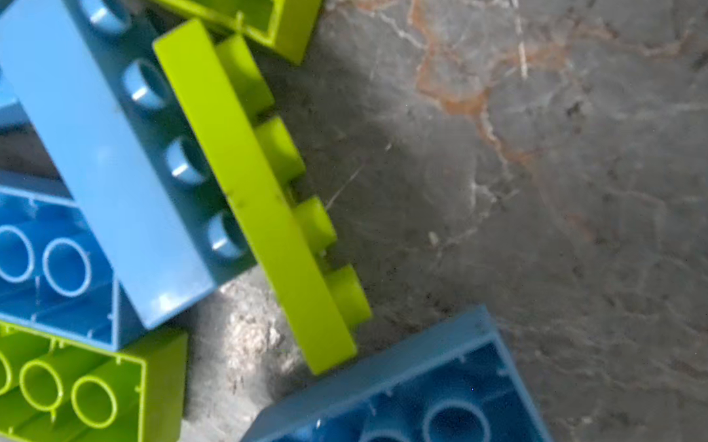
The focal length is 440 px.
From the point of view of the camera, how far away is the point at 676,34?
94 mm

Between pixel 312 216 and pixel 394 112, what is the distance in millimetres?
34

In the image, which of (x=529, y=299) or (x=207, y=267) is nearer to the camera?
(x=207, y=267)

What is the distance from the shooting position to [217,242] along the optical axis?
8.4 cm

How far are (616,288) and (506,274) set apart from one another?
0.023 meters

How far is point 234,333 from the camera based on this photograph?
117 mm

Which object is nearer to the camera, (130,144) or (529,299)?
(130,144)

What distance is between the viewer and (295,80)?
0.350ft

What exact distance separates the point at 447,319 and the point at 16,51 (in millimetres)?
104

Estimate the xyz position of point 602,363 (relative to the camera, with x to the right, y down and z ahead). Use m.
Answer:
(0.057, 0.031, 0.102)

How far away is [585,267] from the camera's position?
101 mm

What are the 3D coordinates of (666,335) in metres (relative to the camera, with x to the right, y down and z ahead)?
(0.068, 0.024, 0.100)

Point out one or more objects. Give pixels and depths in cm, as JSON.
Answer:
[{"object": "upturned blue brick", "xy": [400, 437], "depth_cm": 8.7}]

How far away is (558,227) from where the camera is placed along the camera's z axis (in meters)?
0.101

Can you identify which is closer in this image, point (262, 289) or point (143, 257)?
point (143, 257)

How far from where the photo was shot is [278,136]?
82 mm

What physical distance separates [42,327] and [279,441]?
63 millimetres

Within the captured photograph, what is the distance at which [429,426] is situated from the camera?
0.087 meters
